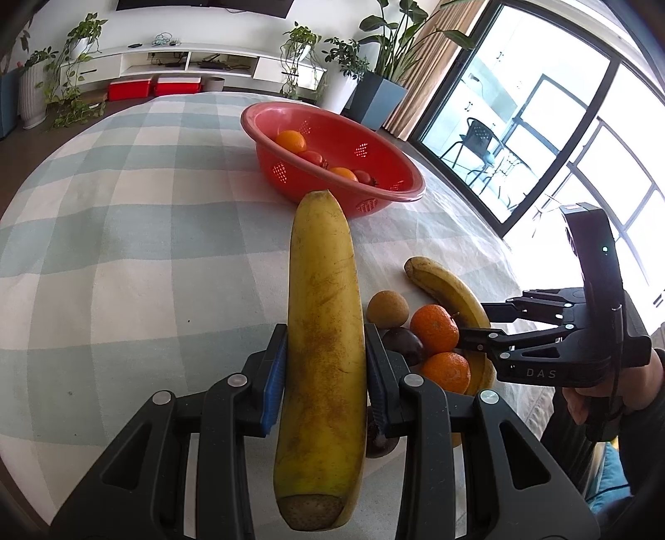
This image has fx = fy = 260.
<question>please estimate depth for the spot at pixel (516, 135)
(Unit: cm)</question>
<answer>196.4</answer>
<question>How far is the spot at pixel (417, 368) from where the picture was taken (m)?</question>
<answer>0.154</answer>
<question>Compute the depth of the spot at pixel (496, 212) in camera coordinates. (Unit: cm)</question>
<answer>199.9</answer>
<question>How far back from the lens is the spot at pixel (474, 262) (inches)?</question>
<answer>11.8</answer>
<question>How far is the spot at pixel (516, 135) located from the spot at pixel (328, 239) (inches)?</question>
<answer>124.4</answer>
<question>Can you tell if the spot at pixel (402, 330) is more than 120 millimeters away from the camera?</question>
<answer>Yes</answer>
